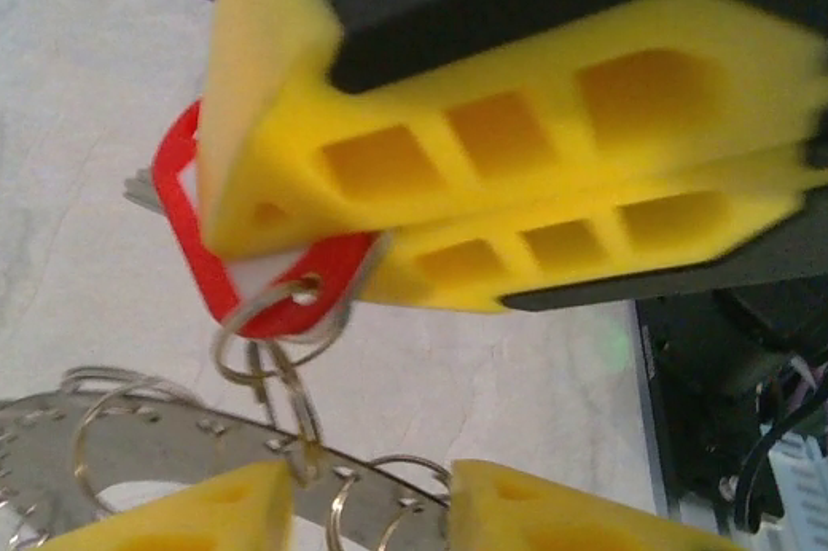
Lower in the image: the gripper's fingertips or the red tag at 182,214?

the gripper's fingertips

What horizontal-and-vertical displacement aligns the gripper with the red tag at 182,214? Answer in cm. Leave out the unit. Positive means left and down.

2.4, -4.2

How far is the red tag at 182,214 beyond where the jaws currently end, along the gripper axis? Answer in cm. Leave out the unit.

0.7

